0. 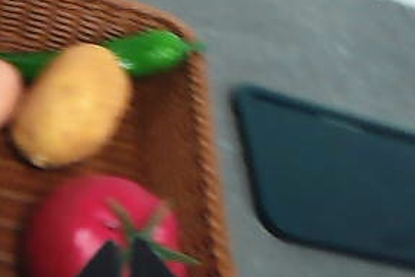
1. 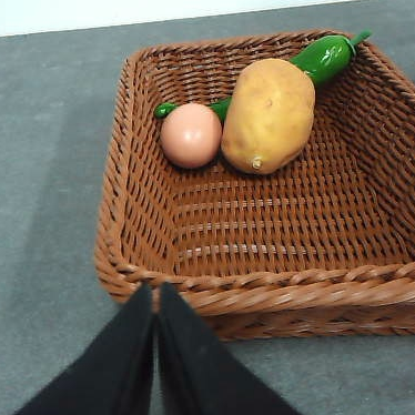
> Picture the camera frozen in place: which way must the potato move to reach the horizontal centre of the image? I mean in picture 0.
right
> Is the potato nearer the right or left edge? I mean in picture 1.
right
